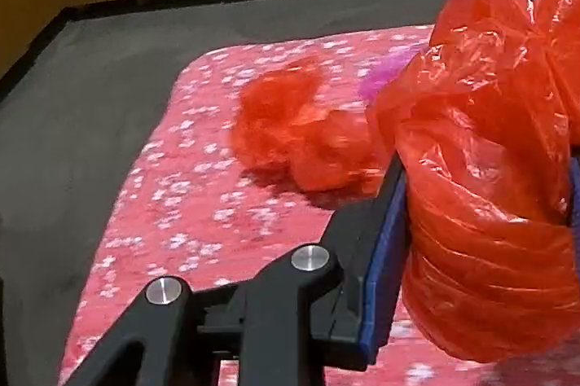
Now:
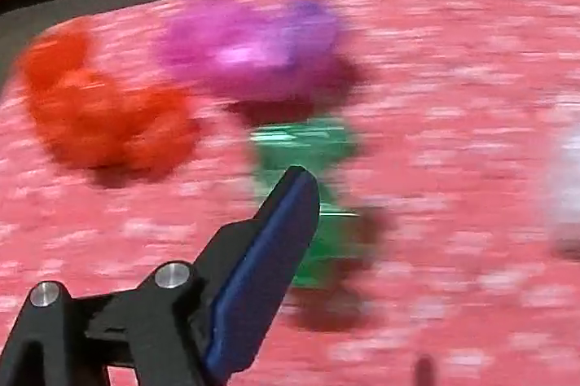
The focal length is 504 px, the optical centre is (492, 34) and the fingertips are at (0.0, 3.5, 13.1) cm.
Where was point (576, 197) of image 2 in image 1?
out of view
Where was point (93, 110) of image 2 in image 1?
[334, 141]
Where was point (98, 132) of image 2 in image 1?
[331, 160]
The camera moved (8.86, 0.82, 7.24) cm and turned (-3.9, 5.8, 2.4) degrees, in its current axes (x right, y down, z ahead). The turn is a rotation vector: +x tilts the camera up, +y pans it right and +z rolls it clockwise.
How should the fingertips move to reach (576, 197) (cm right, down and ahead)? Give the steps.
In image 1: out of view, so can't triangulate
Estimated depth ~ 19.0 cm
Right of the camera ~ 3.3 cm
Down from the camera ~ 6.4 cm
From the fingertips = (right, down, depth) - fingertips = (3.3, 6.4, 19.0) - (0.0, 3.5, 13.1) = (3.3, 2.9, 5.9) cm
Between the fingers? no
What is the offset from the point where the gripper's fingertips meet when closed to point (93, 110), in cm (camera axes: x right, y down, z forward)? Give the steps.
In image 1: (334, 141)
Lens distortion: too large to triangulate
Estimated depth ~ 19.8 cm
Right of the camera ~ -20.7 cm
Down from the camera ~ 3.9 cm
From the fingertips = (right, down, depth) - fingertips = (-20.7, 3.9, 19.8) - (0.0, 3.5, 13.1) = (-20.7, 0.4, 6.7) cm
Between the fingers? no
